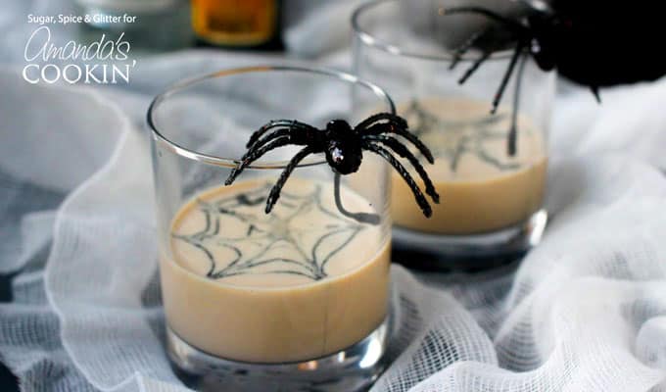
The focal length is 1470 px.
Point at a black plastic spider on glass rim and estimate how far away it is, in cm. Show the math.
Location: (342, 154)
Endpoints: (248, 146), (432, 160)
Apparent size = √((432 − 248)² + (160 − 146)²) = 185 px
True size ≈ 6.0 cm
Depth = focal length × true size ÷ apparent size = 1470 × 6.0 ÷ 185 = 47.7 cm
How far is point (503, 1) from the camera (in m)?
0.644
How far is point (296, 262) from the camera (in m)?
0.500
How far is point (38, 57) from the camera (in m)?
0.703
